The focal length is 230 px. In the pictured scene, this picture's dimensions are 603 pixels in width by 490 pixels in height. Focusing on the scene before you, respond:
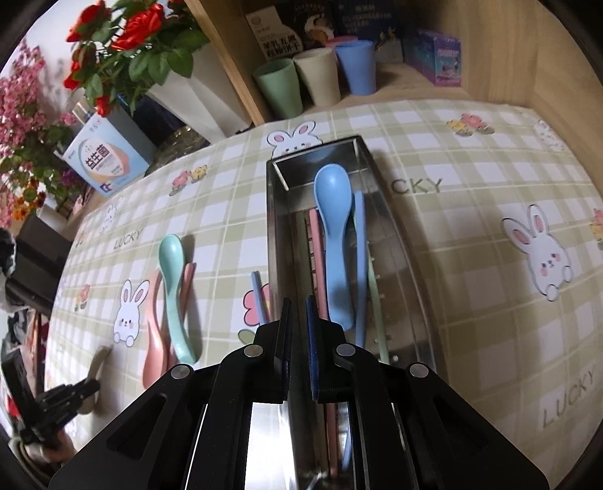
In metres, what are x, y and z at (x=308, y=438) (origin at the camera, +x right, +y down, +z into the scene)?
(0.007, 0.124, 0.117)

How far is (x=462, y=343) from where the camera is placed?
126 millimetres

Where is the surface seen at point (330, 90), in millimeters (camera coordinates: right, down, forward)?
(58, -282, 340)

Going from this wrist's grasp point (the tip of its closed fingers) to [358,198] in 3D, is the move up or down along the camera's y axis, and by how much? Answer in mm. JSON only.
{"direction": "up", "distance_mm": 81}

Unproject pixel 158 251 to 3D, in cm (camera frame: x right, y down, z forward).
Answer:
(-16.3, 0.1, 24.0)

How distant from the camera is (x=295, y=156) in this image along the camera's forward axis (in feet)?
0.70

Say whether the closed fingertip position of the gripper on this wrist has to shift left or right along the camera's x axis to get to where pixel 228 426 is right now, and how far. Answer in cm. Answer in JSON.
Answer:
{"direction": "left", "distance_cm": 1.8}

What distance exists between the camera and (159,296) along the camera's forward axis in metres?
0.23

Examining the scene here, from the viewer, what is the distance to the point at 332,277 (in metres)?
0.16

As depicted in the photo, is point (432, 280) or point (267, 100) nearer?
point (432, 280)

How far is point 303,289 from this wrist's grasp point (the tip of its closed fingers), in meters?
0.06

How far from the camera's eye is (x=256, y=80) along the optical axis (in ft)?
0.98

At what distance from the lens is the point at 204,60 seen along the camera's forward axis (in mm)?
242

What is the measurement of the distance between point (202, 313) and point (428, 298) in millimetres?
190

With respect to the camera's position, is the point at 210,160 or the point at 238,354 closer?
the point at 238,354

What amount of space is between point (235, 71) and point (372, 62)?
0.768ft

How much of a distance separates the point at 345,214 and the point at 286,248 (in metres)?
0.06

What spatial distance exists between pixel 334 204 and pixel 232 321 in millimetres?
136

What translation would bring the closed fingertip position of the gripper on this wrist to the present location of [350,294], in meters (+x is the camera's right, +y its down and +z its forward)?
(0.036, -0.005, 0.031)

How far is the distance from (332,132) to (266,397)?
0.30m

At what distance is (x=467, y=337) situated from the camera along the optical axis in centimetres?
12.6

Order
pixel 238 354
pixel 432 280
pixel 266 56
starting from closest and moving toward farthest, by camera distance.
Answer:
pixel 238 354
pixel 432 280
pixel 266 56

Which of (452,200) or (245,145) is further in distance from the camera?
(245,145)

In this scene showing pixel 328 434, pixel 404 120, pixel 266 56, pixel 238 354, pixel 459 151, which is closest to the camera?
pixel 238 354

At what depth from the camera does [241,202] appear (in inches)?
10.30

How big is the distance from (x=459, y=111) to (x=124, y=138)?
0.70 meters

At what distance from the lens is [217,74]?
27.8 centimetres
